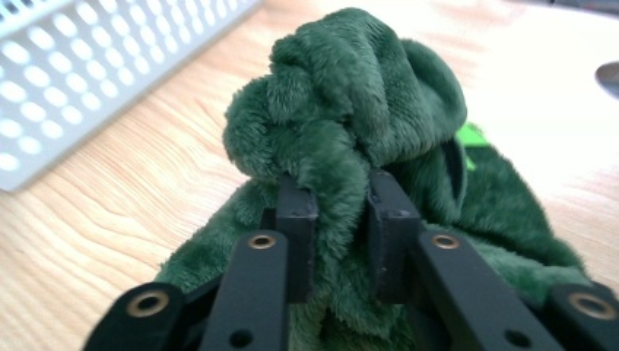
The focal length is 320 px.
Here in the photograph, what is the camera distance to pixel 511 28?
0.867ft

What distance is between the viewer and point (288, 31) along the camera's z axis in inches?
11.37

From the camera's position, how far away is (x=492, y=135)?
201mm

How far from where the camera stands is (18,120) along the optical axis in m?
0.19

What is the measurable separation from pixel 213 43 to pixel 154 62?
63mm

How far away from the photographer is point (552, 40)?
0.25 m

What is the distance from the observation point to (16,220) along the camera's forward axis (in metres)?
0.19

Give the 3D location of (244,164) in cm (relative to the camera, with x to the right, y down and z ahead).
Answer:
(-2.0, -0.3, 9.8)

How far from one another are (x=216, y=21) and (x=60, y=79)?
0.14 meters

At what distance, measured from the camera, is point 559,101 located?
21.3cm

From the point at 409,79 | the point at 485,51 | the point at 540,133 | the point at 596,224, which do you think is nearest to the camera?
the point at 409,79

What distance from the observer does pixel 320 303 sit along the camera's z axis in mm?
89

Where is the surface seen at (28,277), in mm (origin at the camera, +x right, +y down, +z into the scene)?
(-152, 55, 171)

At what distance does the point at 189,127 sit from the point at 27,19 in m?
0.10

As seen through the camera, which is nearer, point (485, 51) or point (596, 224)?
point (596, 224)

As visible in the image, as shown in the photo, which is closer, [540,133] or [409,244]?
[409,244]

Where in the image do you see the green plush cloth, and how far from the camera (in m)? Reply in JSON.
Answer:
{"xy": [351, 110], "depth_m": 0.091}

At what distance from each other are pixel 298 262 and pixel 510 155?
0.17 metres
